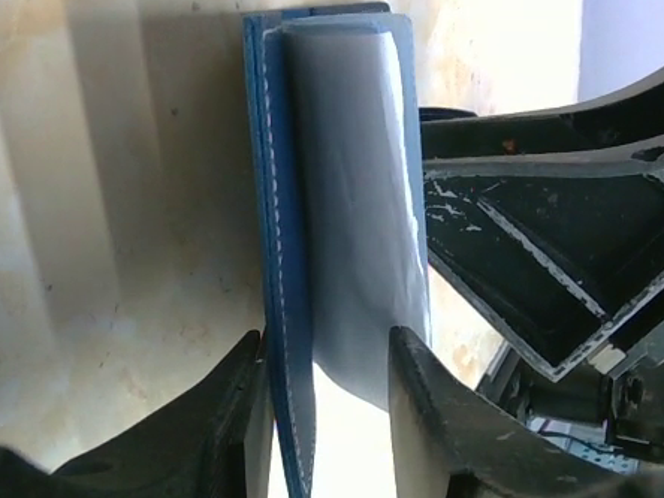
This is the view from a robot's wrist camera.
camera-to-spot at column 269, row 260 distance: 129 millimetres
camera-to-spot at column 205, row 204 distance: 168 millimetres
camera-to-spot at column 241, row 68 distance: 174 millimetres
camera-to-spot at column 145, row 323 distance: 153 millimetres
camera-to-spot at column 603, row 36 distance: 684 millimetres
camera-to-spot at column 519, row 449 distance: 78 millimetres
